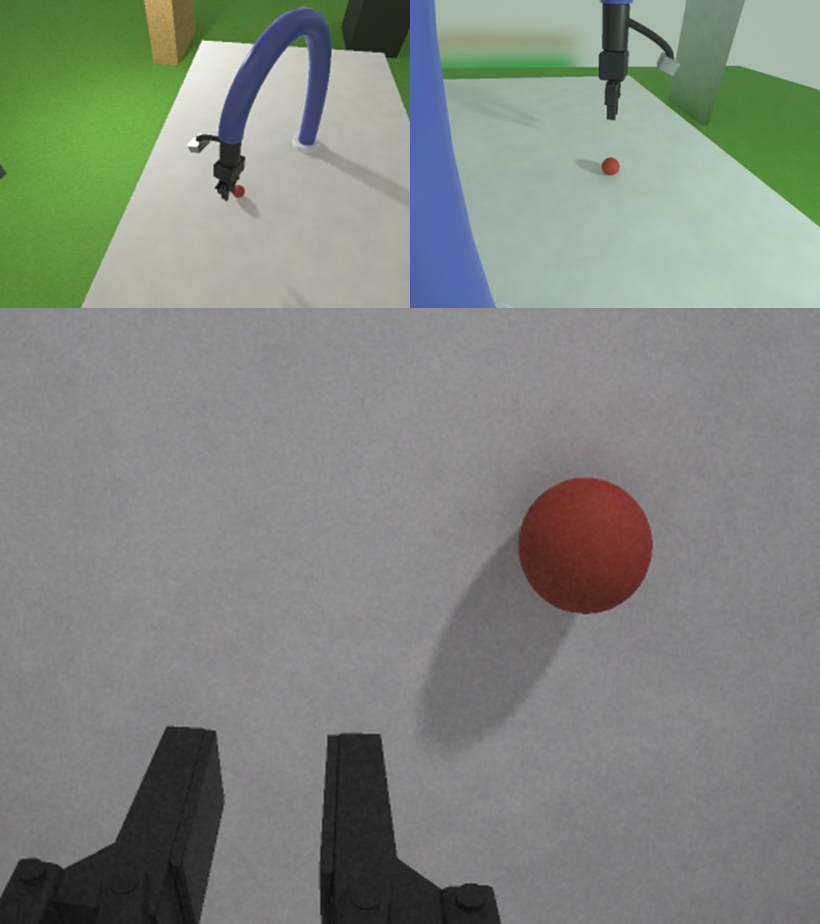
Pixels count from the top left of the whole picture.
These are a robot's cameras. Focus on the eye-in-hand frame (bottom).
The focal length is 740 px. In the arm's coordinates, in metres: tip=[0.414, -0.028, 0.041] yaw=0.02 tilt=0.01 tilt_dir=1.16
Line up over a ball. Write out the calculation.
Ball: pixel (584, 546)
Where the gripper would land: (306, 554)
Gap right in the picture ~ 0.076 m
Gap up in the picture ~ 0.020 m
Picture right, in the arm's axes = (cos(yaw), sin(yaw)) = (cos(0.02), sin(0.02)) = (1.000, 0.020)
Picture up, in the arm's axes = (-sin(yaw), cos(yaw)) = (-0.020, 1.000)
Move = gap right * picture right + gap up * picture up = 0.076 * (1.000, 0.020) + 0.020 * (-0.020, 1.000) = (0.076, 0.022) m
New position = tip + move = (0.414, -0.028) + (0.076, 0.022) = (0.490, -0.006) m
Length of the move = sqrt(0.076**2 + 0.022**2) = 0.079 m
Already lined up (within 0.02 m)? 0.079 >= 0.02, so no
